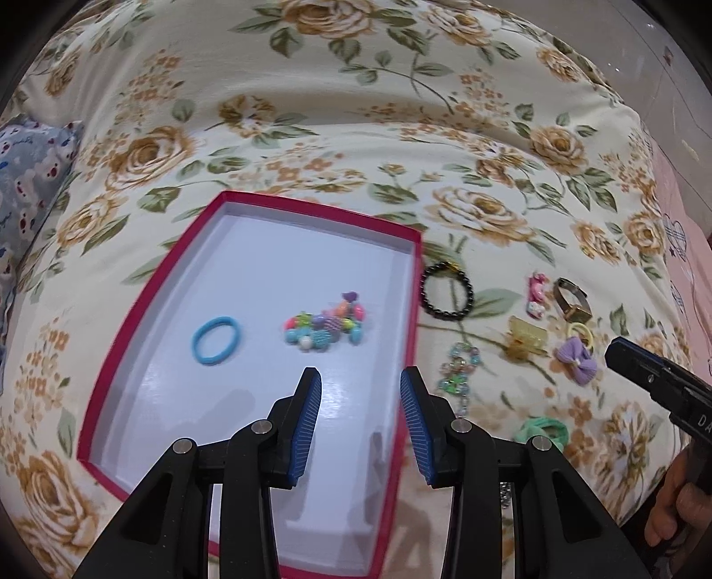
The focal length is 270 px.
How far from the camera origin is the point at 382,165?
362mm

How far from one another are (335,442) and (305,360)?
0.205 feet

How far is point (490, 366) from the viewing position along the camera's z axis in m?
0.209

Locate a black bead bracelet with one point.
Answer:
(446, 290)

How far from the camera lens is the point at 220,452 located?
69 millimetres

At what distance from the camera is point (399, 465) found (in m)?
0.140

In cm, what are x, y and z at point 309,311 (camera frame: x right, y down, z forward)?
(-4.1, 0.5, 21.7)

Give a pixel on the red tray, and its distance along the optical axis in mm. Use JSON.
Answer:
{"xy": [411, 311], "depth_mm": 209}

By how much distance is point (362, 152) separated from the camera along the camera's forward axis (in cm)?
37.3

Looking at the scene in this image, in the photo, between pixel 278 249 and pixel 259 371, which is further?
pixel 278 249

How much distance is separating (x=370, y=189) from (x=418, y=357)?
224 mm

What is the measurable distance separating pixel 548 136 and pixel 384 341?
24.85 inches

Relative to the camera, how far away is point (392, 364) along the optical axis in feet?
0.663

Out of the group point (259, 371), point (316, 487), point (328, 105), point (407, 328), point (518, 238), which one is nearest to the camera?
point (316, 487)

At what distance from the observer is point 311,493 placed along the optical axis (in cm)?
14.3

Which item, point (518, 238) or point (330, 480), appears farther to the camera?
point (518, 238)

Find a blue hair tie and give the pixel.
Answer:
[217, 340]

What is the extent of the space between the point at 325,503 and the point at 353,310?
14.1cm

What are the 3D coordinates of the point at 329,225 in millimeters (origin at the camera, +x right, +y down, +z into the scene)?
(-31, -80, 266)

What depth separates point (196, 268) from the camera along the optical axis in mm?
222
